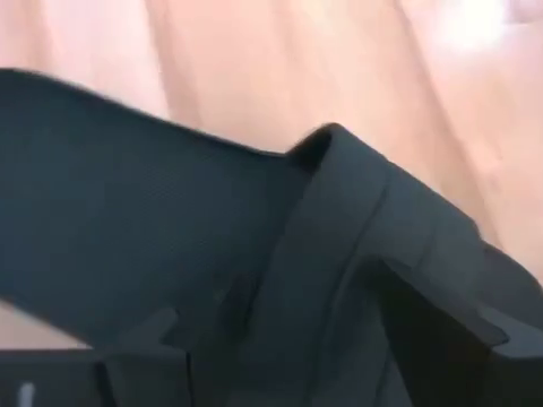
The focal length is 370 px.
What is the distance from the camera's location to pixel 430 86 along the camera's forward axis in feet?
0.624

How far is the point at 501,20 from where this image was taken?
0.696 ft

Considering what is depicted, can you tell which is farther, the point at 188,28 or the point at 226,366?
the point at 188,28

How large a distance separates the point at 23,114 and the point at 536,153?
0.238 metres

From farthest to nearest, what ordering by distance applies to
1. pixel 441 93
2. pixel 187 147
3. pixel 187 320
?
pixel 441 93 > pixel 187 147 > pixel 187 320

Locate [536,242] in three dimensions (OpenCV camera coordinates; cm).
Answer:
(13.3, 2.0, 17.9)

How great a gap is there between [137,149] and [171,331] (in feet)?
0.280

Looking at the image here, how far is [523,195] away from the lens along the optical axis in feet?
0.605

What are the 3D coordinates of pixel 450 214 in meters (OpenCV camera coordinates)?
(0.061, 0.004, 0.122)

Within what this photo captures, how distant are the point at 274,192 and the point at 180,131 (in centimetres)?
4.1

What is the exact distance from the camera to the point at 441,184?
17.6 centimetres

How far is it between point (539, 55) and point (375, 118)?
12.1cm

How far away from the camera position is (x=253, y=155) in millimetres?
137

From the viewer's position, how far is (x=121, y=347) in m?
0.056

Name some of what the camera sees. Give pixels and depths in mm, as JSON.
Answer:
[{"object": "strap", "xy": [318, 226], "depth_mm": 111}]

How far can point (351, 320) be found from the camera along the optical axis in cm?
10.5

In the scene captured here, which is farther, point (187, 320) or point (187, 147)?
point (187, 147)

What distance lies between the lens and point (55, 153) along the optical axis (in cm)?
12.7
